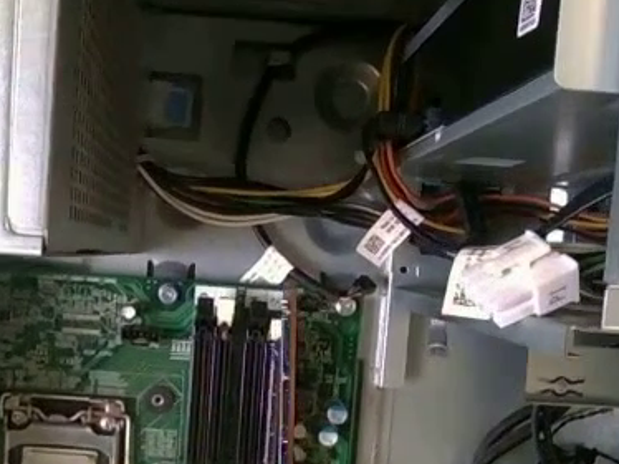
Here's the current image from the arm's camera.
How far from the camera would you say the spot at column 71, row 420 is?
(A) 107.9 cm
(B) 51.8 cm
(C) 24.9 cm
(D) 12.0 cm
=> C
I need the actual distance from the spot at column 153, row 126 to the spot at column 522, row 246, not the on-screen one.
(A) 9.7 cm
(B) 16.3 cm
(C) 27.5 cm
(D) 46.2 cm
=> B
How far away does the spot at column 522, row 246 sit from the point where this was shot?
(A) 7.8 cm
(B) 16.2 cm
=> B
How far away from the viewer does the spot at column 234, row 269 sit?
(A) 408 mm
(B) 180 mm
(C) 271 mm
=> C
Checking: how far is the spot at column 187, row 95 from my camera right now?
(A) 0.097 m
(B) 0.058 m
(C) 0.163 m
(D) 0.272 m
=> D
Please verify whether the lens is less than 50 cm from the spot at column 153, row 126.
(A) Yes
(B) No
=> A
